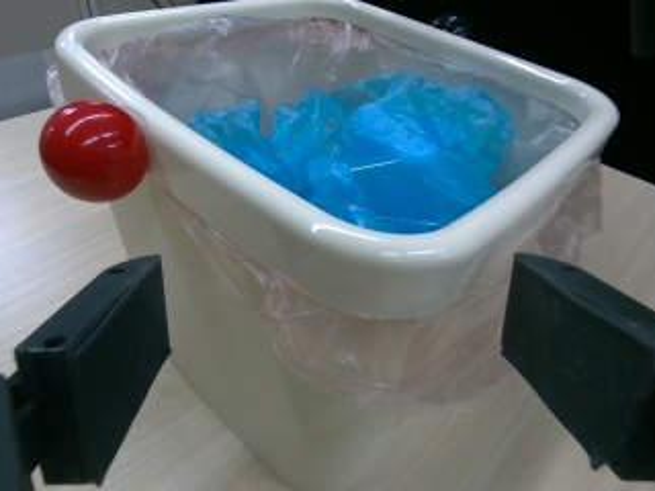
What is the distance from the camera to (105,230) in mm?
308

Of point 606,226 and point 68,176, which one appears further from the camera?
point 606,226

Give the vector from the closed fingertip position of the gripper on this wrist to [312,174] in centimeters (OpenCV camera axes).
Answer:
(-0.9, -3.6, 6.4)

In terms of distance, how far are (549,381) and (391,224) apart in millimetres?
90

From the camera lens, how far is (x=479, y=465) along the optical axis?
0.215m

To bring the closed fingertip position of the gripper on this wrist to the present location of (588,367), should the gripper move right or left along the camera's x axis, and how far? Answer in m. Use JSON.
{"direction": "right", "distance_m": 0.041}

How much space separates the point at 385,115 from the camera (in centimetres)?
18.1

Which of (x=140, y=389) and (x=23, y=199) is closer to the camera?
(x=140, y=389)

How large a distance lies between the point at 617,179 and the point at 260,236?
0.443m

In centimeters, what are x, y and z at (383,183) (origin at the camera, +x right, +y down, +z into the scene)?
(2.1, -2.4, 17.1)

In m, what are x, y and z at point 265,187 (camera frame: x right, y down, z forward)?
(-0.014, -0.013, 0.099)

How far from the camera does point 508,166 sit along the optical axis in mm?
189

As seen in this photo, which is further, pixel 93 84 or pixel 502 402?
pixel 502 402

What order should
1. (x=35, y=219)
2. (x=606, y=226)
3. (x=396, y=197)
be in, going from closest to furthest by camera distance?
1. (x=396, y=197)
2. (x=35, y=219)
3. (x=606, y=226)

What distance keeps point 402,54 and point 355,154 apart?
0.251 ft

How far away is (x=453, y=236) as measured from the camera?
0.111 metres

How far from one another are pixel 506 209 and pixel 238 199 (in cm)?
5.9

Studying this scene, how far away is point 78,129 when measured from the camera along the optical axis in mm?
120

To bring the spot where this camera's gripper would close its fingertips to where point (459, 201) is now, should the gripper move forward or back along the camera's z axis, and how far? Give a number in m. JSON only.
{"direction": "forward", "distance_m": 0.054}

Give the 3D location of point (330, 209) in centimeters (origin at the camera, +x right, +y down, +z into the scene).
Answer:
(0.1, -1.4, 17.1)

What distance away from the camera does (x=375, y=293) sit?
0.107m

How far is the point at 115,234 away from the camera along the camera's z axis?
0.305 meters

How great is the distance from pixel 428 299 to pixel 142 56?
0.156 metres

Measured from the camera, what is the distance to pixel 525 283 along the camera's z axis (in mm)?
93

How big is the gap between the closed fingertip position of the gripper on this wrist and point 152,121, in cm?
7.0

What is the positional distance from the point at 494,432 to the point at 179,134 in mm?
207

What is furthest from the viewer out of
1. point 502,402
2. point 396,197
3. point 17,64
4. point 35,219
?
point 17,64
